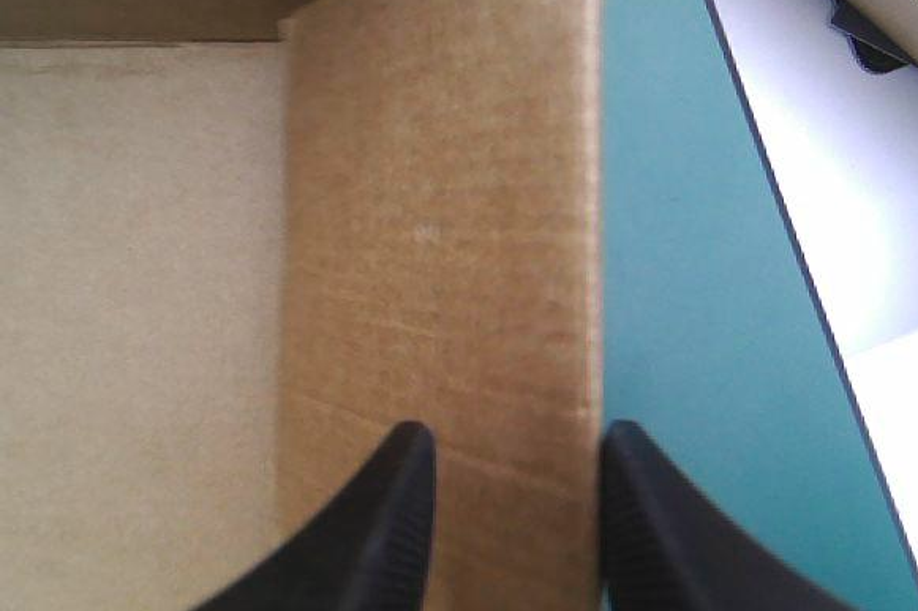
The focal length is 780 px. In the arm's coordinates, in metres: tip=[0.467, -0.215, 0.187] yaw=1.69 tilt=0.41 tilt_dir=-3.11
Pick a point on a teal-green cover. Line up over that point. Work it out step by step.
Teal-green cover: pixel (718, 348)
Spot straight below the gripper: (482, 361)
Offset right in the image ≈ 0.065 m
Offset up in the image ≈ 0.016 m
Image right, in the arm's axes = (cos(yaw), sin(yaw)) = (cos(1.69), sin(1.69)) = (-0.119, 0.993)
Image up, in the arm's axes = (-sin(yaw), cos(yaw)) = (-0.993, -0.119)
Move = offset right * image right + offset up * image up = 0.065 * (-0.119, 0.993) + 0.016 * (-0.993, -0.119) = (-0.024, 0.063) m
Goal = tip + move = (0.467, -0.215) + (-0.024, 0.063) = (0.443, -0.152) m
Distance to move = sqrt((-0.024)^2 + 0.063^2) = 0.067 m
Lined up already (within 0.02 m)? 0.067 >= 0.02, so no
